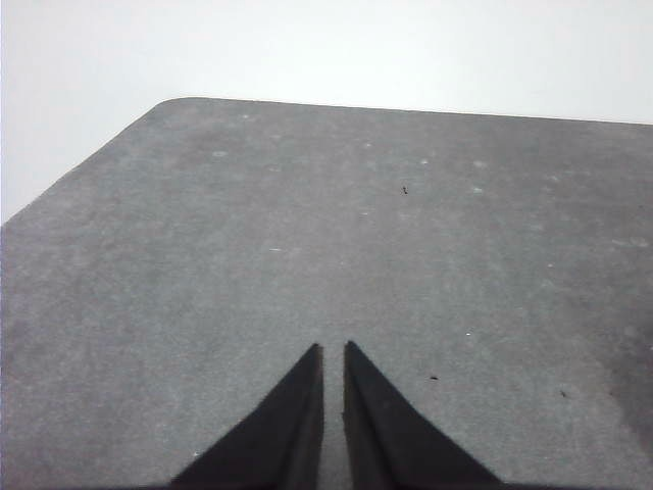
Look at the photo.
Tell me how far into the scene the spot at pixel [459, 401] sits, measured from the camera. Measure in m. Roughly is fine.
Roughly 0.26 m
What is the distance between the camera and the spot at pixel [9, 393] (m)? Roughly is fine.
Roughly 0.25 m
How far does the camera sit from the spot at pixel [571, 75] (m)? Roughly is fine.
Roughly 0.67 m
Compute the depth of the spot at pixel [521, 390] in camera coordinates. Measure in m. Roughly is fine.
Roughly 0.26 m
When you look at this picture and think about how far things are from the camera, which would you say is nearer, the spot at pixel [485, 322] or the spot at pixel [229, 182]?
The spot at pixel [485, 322]
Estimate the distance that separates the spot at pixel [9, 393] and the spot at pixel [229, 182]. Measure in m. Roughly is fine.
Roughly 0.28 m
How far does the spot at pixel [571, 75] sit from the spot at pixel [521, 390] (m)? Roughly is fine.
Roughly 0.58 m
